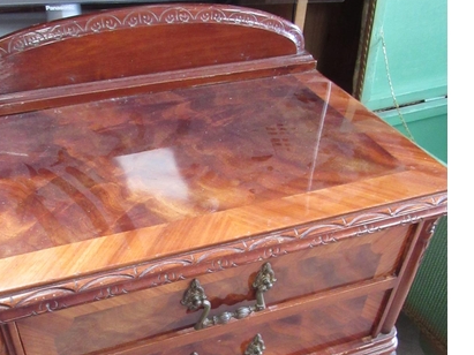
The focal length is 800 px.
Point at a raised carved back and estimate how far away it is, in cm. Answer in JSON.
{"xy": [121, 50], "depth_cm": 112.4}
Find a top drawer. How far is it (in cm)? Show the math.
Location: (218, 292)
Opposite edges: (24, 347), (405, 240)
Size in pixels = √((405 - 24)² + (347 - 240)²) = 396 px
Real size ≈ 47.6 cm
Depth = focal length × real size / size in pixels = 800 × 47.6 / 396 = 96.2 cm
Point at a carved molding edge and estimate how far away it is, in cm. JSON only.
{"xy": [185, 266], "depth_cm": 89.5}
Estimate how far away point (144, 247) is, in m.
0.90
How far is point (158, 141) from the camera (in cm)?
105.5
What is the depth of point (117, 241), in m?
0.90
